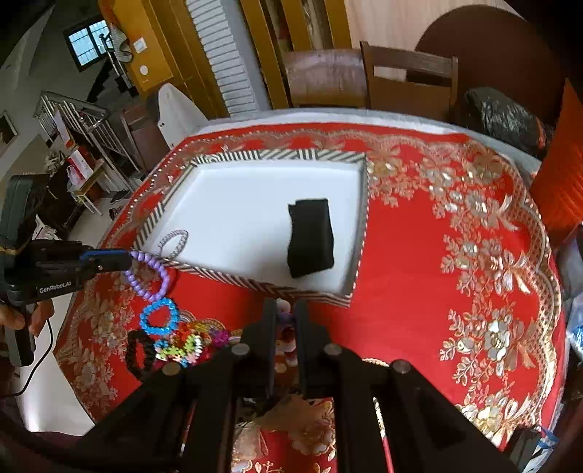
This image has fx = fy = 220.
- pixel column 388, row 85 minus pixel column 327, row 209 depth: 31.5 cm
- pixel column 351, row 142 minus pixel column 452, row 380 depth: 23.8 cm
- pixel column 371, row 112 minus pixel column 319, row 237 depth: 21.4 cm
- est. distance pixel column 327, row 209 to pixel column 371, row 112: 37.9 cm
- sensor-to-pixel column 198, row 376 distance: 6.3 cm
